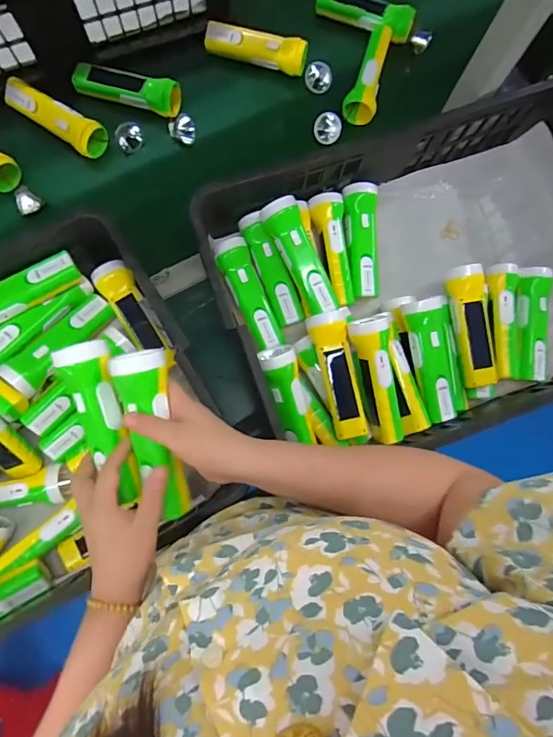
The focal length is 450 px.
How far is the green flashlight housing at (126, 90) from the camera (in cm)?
73.3
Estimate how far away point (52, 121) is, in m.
0.692
